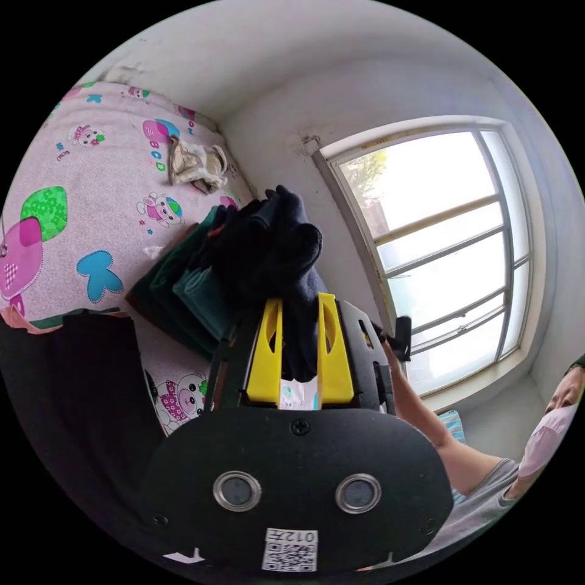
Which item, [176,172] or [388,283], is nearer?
[176,172]

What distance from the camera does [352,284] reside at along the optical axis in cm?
125.7

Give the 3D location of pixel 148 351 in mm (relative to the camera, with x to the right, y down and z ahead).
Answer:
(-319, 115, 280)

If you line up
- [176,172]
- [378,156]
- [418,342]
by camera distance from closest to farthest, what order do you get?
[176,172]
[378,156]
[418,342]

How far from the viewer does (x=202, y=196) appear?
25.94 inches

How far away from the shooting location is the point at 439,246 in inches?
45.07

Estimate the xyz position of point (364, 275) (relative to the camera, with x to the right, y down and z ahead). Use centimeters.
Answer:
(51.7, -17.1, 121.0)

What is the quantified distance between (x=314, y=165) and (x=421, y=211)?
951mm

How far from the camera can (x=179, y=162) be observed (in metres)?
0.531

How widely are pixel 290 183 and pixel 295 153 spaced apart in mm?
244

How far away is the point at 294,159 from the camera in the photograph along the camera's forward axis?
0.993m

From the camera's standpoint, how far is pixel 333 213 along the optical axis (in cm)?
109.4

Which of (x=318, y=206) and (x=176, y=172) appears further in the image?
(x=318, y=206)

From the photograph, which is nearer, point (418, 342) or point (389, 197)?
point (389, 197)

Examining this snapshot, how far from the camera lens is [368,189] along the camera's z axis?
116.3 cm

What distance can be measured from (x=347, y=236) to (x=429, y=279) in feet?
2.895

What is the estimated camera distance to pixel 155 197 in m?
0.420

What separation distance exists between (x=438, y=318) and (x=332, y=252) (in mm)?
1273

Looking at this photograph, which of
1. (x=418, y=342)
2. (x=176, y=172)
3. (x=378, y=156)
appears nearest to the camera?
(x=176, y=172)

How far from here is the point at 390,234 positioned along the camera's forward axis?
4.070 feet

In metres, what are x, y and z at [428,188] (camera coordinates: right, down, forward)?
(1.118, -0.921, 1.002)

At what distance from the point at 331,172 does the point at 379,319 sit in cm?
118.0

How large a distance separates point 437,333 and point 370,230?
1.282 m
